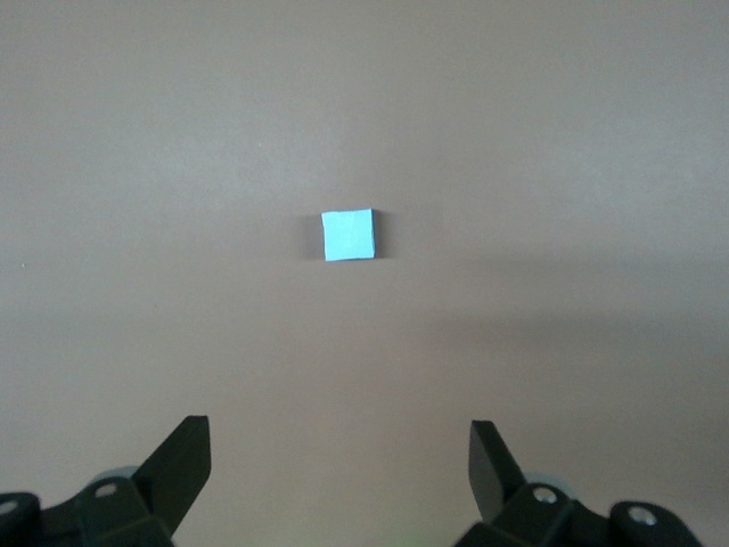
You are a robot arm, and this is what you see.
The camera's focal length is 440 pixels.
Measured from the camera, the farther of the surface at (84, 458) and the surface at (533, 74) is the surface at (84, 458).
The estimated distance from the surface at (533, 74) to the surface at (396, 143) is 0.19 meters.
Relative to the camera, the surface at (72, 348) sits at a depth of 0.64 meters.
The Euclidean distance from the surface at (543, 259) to the surface at (84, 458) measures 0.73 meters.
The surface at (136, 277) appears at a camera distance of 0.62 meters.
